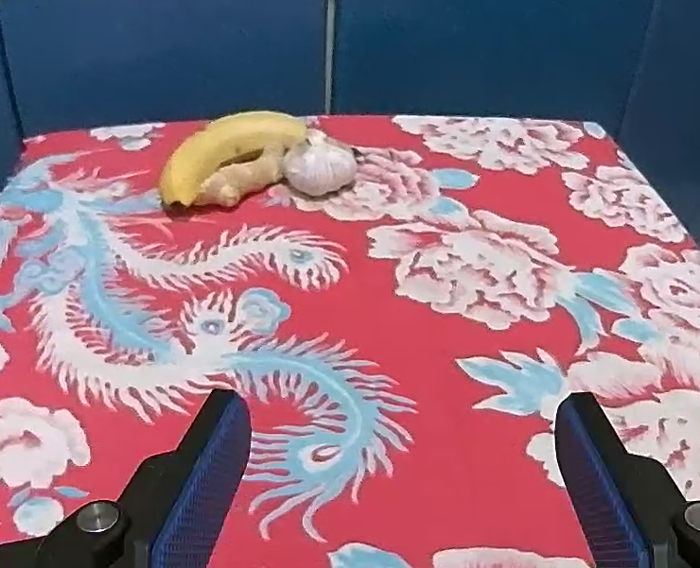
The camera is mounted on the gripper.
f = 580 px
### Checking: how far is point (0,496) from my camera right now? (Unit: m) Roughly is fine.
Point (0,496) sits about 0.24m away.

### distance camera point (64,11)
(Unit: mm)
Its depth is about 523mm.

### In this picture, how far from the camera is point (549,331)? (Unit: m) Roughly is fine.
0.34m.

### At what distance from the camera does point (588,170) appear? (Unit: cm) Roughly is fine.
48cm.

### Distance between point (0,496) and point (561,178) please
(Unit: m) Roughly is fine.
They're about 0.47m apart.

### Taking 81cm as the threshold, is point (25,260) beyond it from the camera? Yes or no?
no

